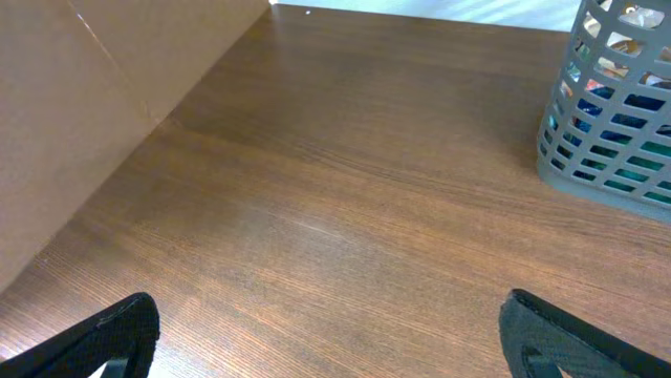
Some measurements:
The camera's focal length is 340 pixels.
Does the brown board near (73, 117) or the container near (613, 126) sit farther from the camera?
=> It would be the brown board.
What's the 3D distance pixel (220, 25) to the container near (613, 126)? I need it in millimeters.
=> ~678 millimeters
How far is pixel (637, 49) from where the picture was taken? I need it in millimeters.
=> Approximately 265 millimeters.
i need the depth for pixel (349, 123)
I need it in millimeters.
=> Depth: 544 millimeters.
